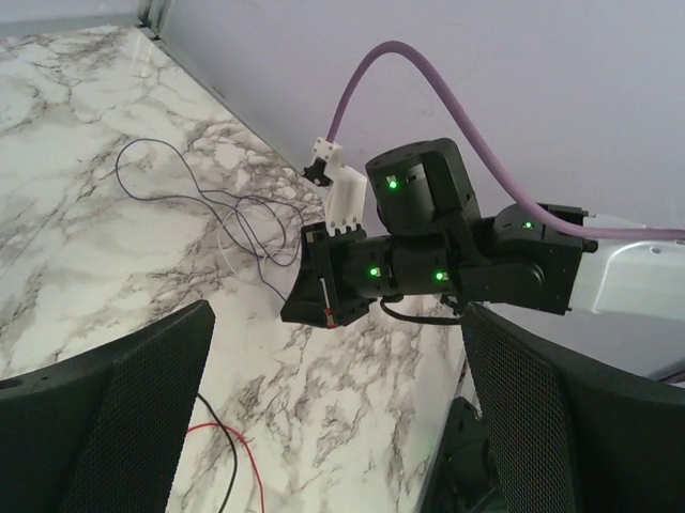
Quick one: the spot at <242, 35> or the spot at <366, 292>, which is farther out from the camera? the spot at <242, 35>
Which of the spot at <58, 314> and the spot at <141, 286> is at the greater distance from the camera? the spot at <141, 286>
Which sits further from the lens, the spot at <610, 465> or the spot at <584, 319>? the spot at <584, 319>
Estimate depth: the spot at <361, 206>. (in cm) 38.5 centimetres
